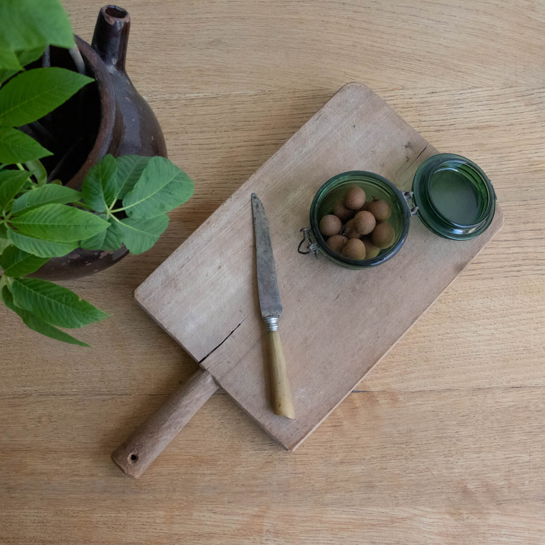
Q: Determine whether the green glass jar at pixel column 430, row 196 is narrower than 20 cm.
1) Yes
2) No
A: 1) Yes
Q: How wide is the knife where the fingers would close on it?
1) 4 cm
2) 2 cm
A: 2) 2 cm
Q: What's the minimum gripper opening that fits around the glass jar lid?
1) 9 cm
2) 18 cm
3) 35 cm
4) 69 cm
A: 1) 9 cm
Q: Before I do anything, I need to know how wide the pile of nuts is.
1) 5 cm
2) 7 cm
A: 2) 7 cm
